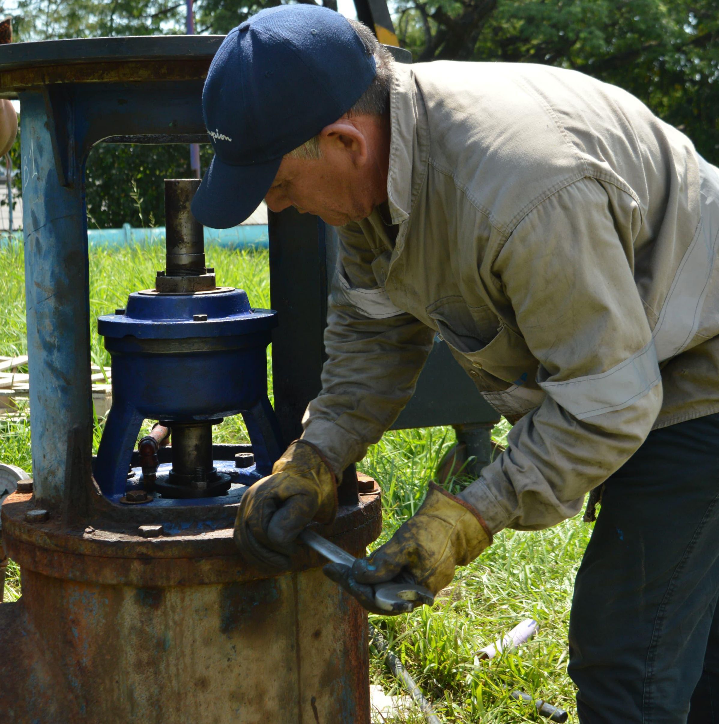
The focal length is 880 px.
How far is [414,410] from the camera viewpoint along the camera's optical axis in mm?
3363

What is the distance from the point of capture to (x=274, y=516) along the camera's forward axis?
168cm

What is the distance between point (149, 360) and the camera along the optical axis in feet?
6.04

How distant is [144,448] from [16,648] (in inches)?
19.9

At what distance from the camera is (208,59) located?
1.65 m

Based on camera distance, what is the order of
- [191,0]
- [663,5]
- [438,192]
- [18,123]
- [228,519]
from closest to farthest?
[438,192]
[228,519]
[18,123]
[191,0]
[663,5]

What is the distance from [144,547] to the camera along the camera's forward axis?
166 cm

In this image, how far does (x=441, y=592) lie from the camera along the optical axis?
3.15 metres

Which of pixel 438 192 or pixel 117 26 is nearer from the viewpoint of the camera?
pixel 438 192

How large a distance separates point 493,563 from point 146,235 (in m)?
4.85

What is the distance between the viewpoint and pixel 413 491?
139 inches

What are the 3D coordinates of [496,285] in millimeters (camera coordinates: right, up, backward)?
(230, 129, -1477)

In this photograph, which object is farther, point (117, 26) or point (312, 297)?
point (117, 26)

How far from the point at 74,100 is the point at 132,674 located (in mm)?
1136

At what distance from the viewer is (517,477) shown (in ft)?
4.85

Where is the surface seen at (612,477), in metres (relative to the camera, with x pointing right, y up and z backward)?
(0.49, -0.22, -1.71)

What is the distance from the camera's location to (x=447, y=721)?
8.03 feet

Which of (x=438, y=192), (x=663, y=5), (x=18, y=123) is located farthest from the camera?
(x=663, y=5)

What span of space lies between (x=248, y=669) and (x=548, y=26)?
1715cm

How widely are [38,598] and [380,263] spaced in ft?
3.23

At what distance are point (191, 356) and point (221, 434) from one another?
245 centimetres

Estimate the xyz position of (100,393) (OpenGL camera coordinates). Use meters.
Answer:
(-1.21, -0.14, -4.10)
